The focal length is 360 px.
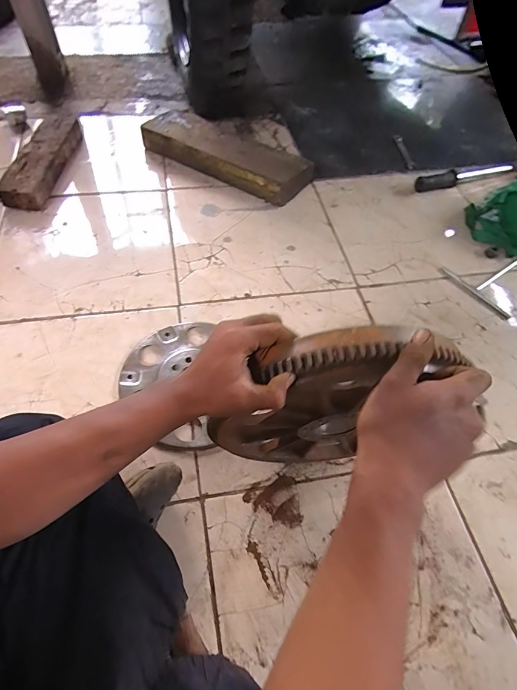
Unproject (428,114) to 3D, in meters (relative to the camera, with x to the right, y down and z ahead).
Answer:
(0.542, -0.731, 1.264)

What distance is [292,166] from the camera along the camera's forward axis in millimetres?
949

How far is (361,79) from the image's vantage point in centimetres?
145.0

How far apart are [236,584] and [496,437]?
1.694 ft

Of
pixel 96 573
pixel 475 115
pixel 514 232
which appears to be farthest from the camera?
pixel 475 115

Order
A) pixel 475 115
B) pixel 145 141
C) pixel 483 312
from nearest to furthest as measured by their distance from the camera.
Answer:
1. pixel 483 312
2. pixel 145 141
3. pixel 475 115

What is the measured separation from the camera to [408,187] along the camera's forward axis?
105.3 cm

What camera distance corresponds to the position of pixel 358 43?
1594 millimetres

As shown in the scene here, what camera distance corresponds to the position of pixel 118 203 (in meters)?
0.972

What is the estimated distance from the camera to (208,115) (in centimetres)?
122.0

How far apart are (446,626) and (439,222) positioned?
2.857 ft

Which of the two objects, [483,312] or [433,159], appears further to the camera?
[433,159]

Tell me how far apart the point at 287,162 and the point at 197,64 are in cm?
35.8

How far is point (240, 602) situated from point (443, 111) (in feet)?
4.960

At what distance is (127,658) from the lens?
328mm

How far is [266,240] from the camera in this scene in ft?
2.981

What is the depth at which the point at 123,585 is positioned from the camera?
1.151 feet

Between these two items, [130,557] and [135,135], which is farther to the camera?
[135,135]

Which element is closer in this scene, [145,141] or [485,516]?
[485,516]

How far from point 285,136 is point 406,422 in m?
1.141

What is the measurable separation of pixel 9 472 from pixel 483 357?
824 mm

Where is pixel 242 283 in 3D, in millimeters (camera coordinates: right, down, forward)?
(-40, -135, 821)

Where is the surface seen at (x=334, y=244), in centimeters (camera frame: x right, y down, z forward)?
(18.5, -24.2, 92.2)
